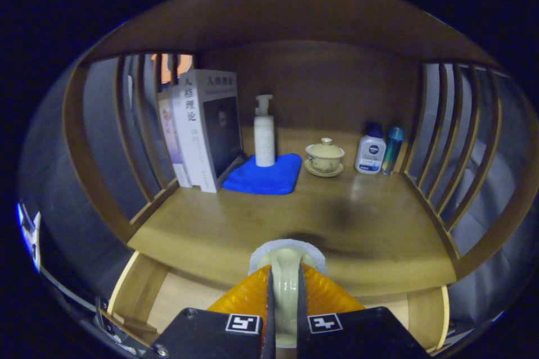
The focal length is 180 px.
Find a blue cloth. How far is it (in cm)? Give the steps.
Pixel: (252, 178)
Endpoints: (230, 174), (298, 174)
Size in the image = 298 - 230 = 68 px
Actual size ≈ 13.7 cm
Distance = focal length · actual size / size in the image = 180 · 13.7 / 68 = 36.3 cm
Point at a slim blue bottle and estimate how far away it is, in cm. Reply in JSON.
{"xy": [394, 139], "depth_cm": 34.9}
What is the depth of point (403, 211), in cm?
29.0
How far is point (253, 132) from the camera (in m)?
0.42
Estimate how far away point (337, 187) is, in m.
0.36
